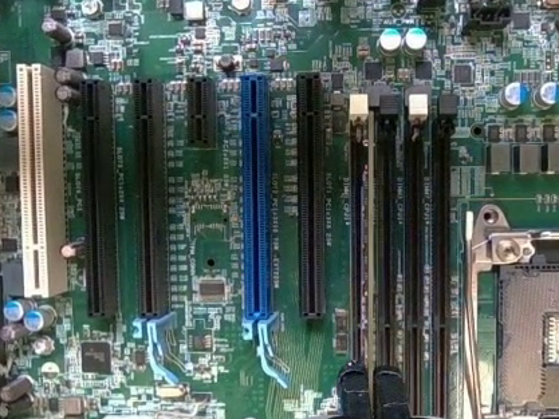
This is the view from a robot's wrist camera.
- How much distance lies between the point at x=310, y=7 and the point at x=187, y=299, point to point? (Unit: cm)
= 12
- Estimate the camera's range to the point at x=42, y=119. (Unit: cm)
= 20
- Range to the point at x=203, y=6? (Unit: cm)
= 21
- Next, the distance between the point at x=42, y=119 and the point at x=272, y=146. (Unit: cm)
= 8
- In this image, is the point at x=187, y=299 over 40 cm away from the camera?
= nope
